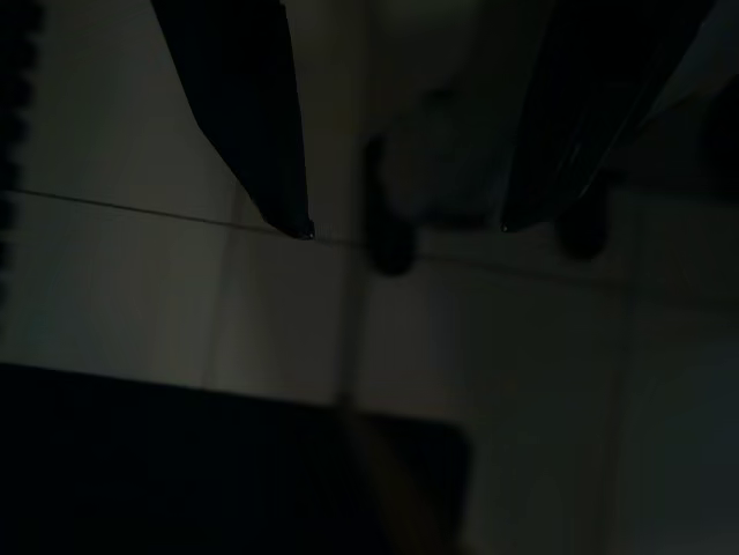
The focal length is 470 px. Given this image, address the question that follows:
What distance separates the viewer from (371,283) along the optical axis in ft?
2.007

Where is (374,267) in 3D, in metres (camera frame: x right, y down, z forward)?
(0.006, -0.006, 0.609)

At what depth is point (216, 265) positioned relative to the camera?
0.619 metres

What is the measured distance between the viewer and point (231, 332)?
618 millimetres

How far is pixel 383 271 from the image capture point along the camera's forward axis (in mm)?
609

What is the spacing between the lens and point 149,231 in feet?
2.049

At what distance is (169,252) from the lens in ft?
2.040

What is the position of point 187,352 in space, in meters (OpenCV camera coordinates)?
(-0.244, 0.107, 0.626)

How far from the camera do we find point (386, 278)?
2.001 ft

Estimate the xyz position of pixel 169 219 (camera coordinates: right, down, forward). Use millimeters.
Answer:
(-267, -71, 621)

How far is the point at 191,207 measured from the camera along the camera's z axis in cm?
61.4

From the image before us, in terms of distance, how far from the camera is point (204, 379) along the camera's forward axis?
24.56 inches

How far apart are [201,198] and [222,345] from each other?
7.69 inches
